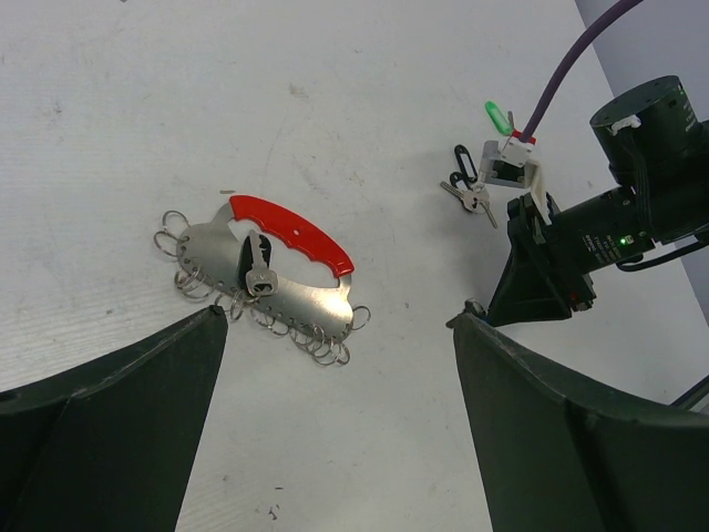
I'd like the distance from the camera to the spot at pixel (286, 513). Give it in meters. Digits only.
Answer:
0.302
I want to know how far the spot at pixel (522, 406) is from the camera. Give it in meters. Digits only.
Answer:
0.090
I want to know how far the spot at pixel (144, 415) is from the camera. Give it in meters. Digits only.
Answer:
0.096
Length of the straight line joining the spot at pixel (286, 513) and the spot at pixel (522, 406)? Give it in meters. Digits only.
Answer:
0.268
